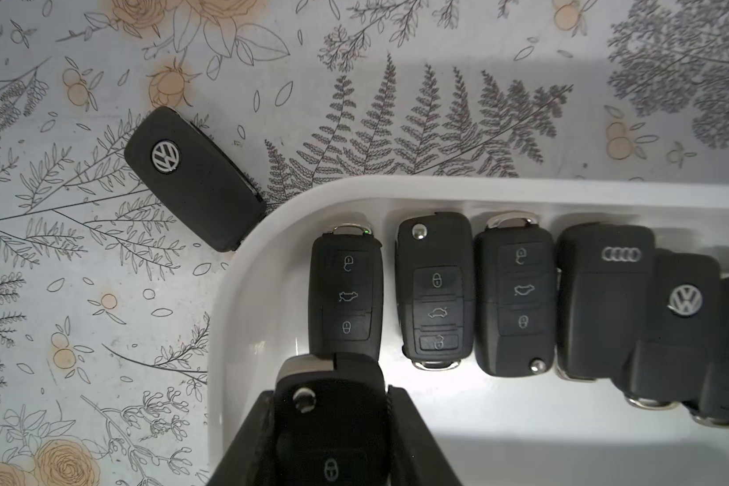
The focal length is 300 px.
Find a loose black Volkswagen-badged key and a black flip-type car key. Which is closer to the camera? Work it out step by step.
Loose black Volkswagen-badged key: at (193, 182), depth ≈ 13.1 cm
Black flip-type car key: at (328, 452), depth ≈ 7.7 cm
Compare the depths: 7.7 < 13.1
Closer: black flip-type car key
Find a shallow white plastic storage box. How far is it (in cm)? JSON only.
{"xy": [227, 315], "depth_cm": 8.6}
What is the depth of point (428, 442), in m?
0.065
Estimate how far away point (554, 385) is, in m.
0.150
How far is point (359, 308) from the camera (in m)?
0.132
